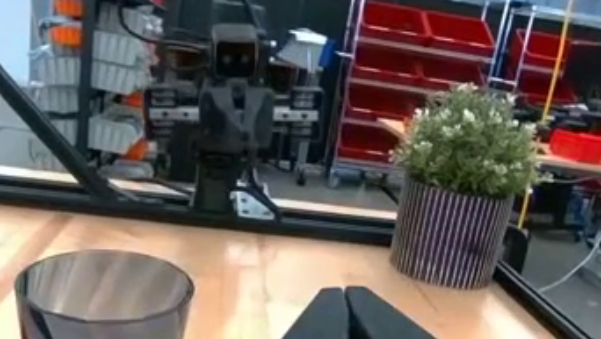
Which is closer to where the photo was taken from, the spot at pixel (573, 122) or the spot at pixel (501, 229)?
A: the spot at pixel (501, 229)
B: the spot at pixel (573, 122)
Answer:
A: the spot at pixel (501, 229)
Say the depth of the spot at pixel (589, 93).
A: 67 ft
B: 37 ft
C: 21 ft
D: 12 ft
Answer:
D: 12 ft
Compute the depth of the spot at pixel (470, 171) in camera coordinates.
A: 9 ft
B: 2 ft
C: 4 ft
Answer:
B: 2 ft
